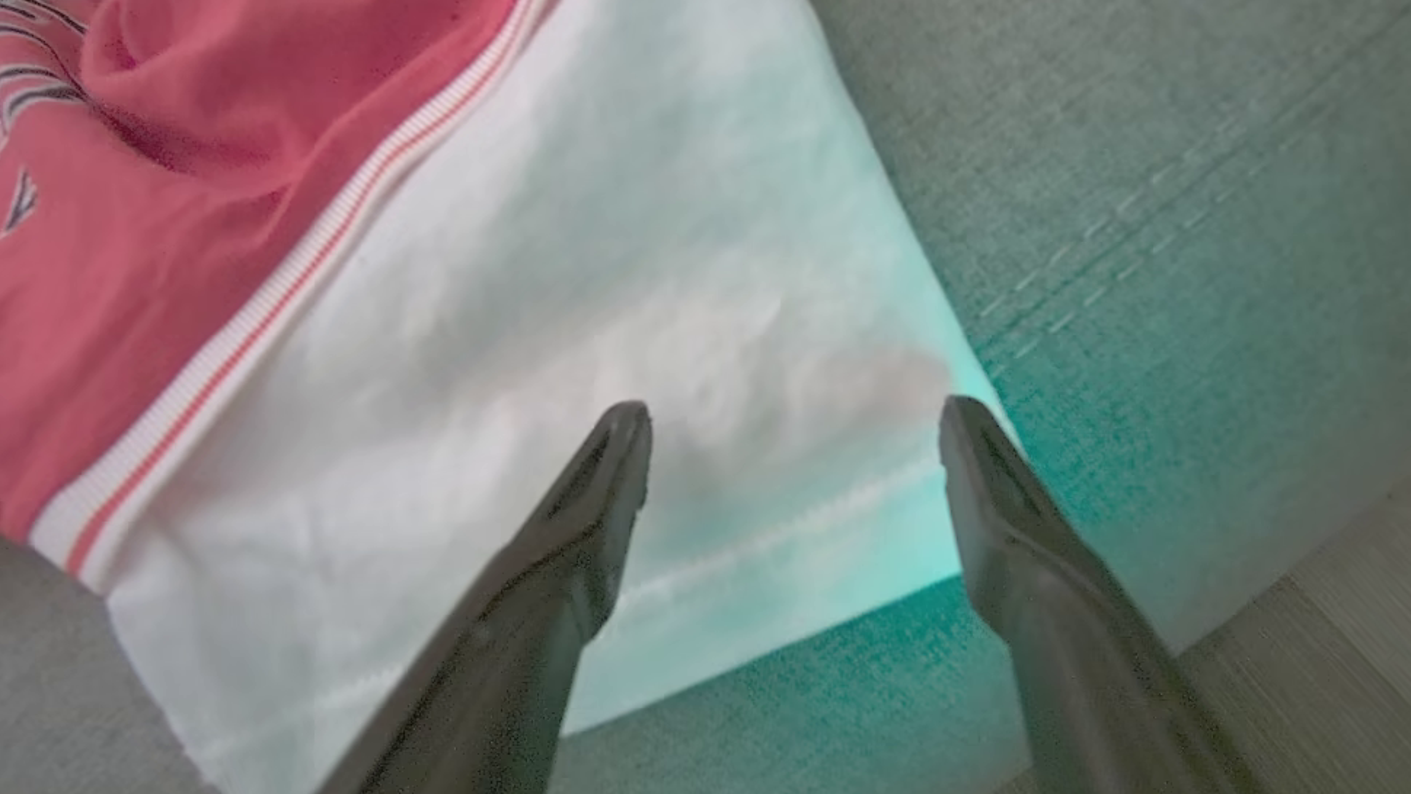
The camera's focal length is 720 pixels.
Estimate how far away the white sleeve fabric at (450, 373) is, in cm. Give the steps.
Physical size ≈ 13.2 cm
Endpoints: (133, 521), (882, 174)
Apparent size = √((882 - 133)² + (521 - 174)²) = 825 px
Depth = focal length · physical size / apparent size = 720 · 13.2 / 825 = 11.5 cm
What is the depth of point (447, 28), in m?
0.134
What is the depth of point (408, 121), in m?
0.122
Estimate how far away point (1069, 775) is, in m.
0.063
